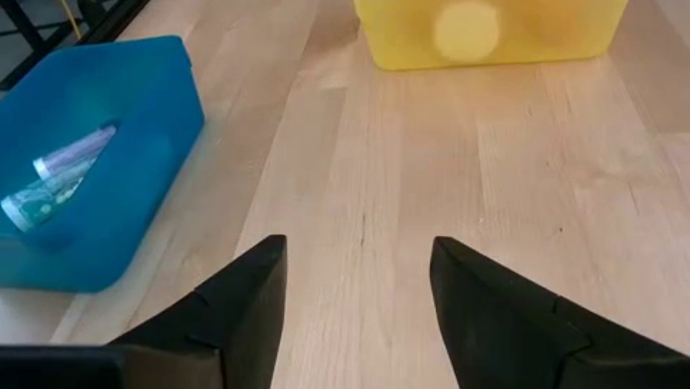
Point (209, 250) is at a depth of 11 inches.
By my estimate, point (40, 318) is 10 inches from the camera.
In the real scene, point (263, 25) and point (40, 318) are separated by 13 inches, point to point.
The depth of point (105, 76) is 14 inches.
Point (682, 83) and point (263, 25) differ in depth, and the closer of them is point (682, 83).
Measured point to point, point (105, 76) and point (682, 83) are 16 inches apart.
